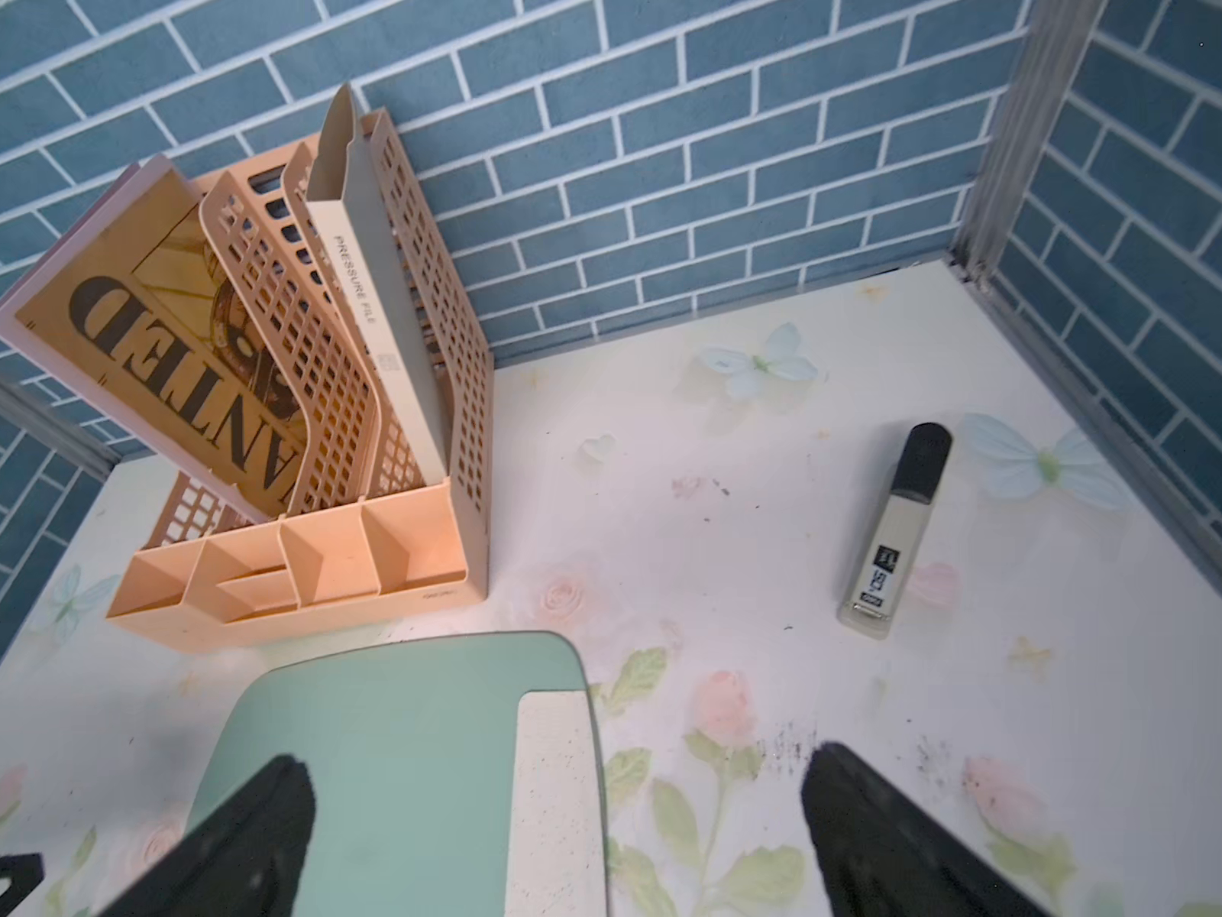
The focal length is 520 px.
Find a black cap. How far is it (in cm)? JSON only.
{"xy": [926, 447], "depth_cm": 38.4}
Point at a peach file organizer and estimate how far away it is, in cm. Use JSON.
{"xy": [376, 545], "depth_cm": 45.9}
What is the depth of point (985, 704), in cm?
33.6
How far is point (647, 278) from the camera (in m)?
0.60
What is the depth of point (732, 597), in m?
0.41
